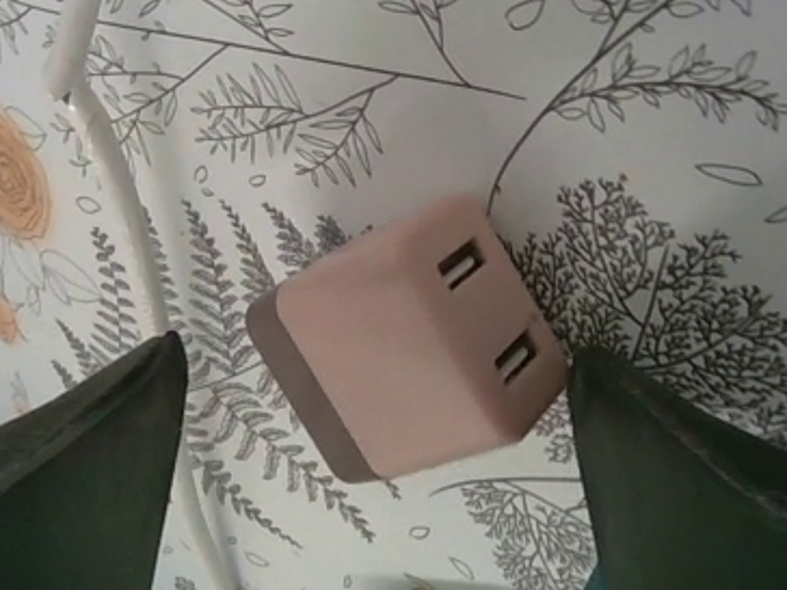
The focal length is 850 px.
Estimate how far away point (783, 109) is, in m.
0.116
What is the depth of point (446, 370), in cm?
13.5
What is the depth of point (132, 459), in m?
0.117
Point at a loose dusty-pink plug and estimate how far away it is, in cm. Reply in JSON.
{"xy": [405, 331], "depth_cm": 13.6}
